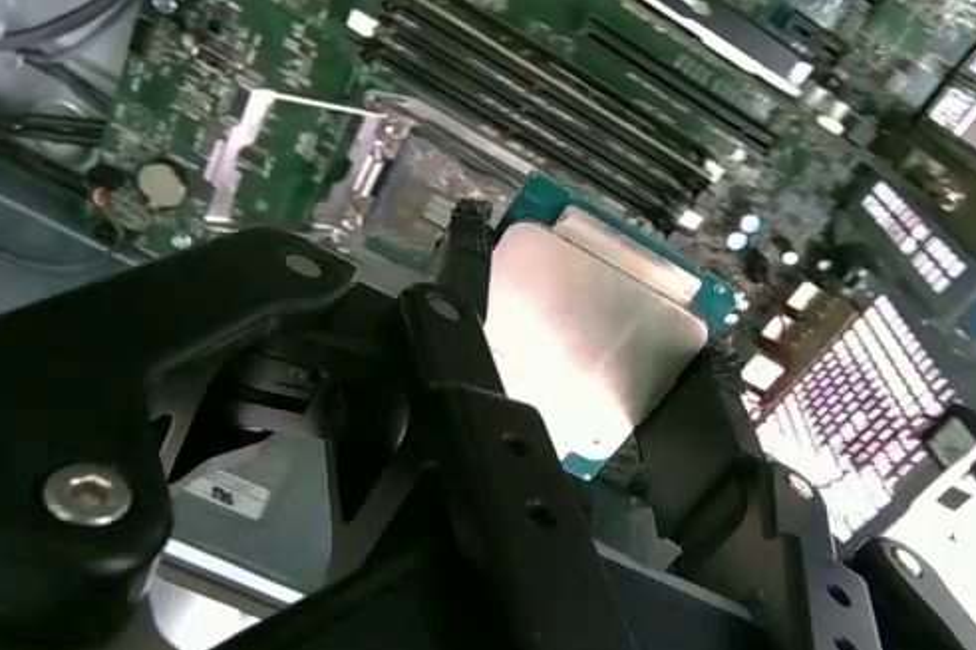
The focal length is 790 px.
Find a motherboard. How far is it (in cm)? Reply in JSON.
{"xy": [350, 68], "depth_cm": 31.5}
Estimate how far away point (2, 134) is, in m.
0.348
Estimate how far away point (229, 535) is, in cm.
27.5
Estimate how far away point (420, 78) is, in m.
0.313
